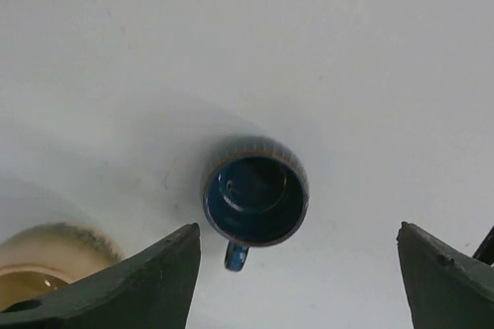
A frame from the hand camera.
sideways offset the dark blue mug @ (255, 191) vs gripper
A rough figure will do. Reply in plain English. To be in line with the dark blue mug @ (255, 191), the fingertips should slide 40 mm to the left.
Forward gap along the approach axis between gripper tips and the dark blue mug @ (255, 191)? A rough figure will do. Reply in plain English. Moving straight along its axis, the tool tip reaches the level of the dark blue mug @ (255, 191) after 133 mm.
